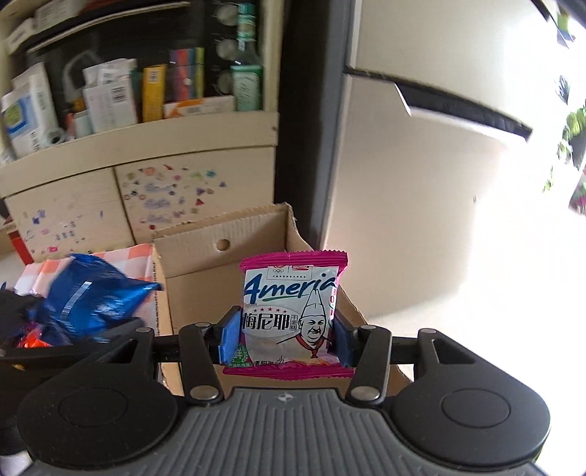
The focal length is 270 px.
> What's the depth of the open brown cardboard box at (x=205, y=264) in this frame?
14.7 inches
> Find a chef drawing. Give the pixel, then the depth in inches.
(x=314, y=324), 5.0 inches
